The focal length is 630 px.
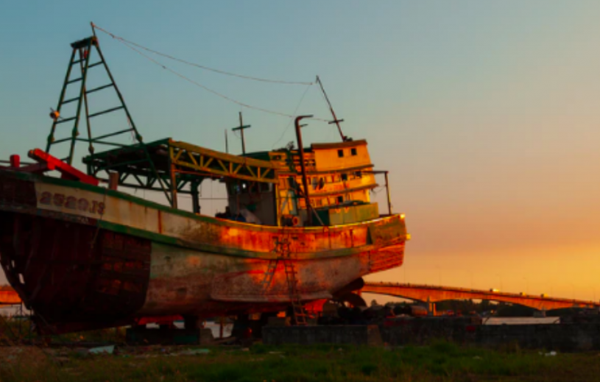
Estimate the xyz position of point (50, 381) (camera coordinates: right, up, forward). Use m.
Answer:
(-3.86, -2.95, 9.94)

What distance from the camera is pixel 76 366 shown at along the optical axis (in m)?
13.3

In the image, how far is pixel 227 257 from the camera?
22841 millimetres

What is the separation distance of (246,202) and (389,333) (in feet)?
37.7

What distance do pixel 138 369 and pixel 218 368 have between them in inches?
65.9

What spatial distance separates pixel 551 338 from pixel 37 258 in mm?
14704

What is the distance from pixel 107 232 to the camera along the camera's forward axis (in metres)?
19.3

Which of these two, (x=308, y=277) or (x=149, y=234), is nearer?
(x=149, y=234)

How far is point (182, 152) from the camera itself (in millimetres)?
22468

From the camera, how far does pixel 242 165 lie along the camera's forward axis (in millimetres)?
25213

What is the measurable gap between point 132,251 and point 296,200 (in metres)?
9.68

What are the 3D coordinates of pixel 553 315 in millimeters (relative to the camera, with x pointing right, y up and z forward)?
(12777, -6262, 31510)

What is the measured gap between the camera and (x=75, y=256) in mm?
19164

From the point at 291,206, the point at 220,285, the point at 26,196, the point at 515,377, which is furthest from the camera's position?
the point at 291,206

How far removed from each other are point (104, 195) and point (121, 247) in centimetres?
170

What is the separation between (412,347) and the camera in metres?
14.0

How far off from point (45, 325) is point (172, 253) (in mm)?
4428

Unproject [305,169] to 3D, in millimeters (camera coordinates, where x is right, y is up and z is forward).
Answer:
(230, 937, 27762)

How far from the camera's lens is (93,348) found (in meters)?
18.9

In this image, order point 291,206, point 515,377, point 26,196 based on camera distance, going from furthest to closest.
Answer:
point 291,206, point 26,196, point 515,377

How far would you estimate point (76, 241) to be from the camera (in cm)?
1916

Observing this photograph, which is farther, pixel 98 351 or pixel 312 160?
pixel 312 160

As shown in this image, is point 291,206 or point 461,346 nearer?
point 461,346
